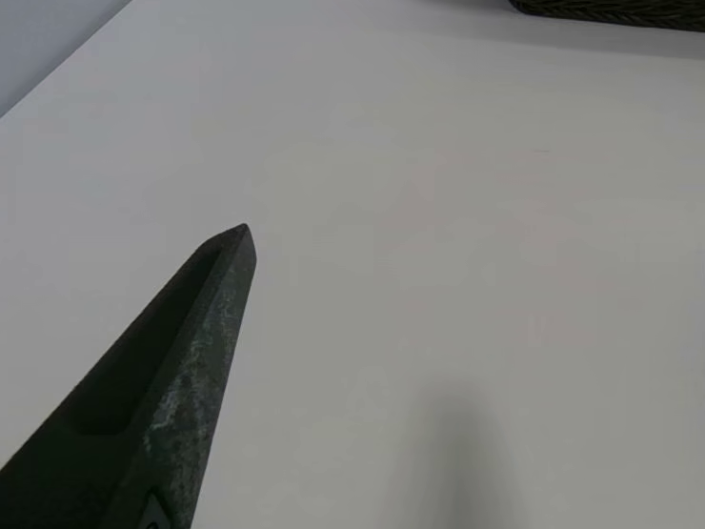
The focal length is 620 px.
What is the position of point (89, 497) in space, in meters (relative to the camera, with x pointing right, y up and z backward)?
(-0.028, -0.025, -0.069)

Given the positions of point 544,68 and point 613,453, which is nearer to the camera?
point 613,453

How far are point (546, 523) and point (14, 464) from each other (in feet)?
0.472

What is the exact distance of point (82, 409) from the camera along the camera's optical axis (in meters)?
0.081

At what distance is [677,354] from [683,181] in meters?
0.115

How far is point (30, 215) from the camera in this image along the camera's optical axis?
0.279m

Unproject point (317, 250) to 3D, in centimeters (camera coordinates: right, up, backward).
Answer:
(-1.3, 0.6, -25.8)

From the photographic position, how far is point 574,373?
0.680 feet

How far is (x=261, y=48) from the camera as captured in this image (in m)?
0.395

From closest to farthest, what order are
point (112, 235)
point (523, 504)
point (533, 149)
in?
1. point (523, 504)
2. point (112, 235)
3. point (533, 149)

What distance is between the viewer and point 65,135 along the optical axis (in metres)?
0.325

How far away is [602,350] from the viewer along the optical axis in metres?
0.214

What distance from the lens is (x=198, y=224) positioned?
0.893 ft

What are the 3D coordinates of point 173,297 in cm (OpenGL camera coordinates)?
(-2.7, -0.5, -10.0)

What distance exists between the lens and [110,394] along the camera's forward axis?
0.272 feet

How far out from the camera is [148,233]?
10.58 inches

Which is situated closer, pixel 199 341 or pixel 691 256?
pixel 199 341

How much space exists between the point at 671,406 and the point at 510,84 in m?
0.227

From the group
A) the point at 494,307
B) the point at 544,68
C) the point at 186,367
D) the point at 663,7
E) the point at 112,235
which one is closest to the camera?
the point at 186,367

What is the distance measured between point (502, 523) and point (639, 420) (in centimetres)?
6.0

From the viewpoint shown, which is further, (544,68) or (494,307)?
(544,68)

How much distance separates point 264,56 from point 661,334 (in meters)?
0.284

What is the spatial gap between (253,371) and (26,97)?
233 millimetres
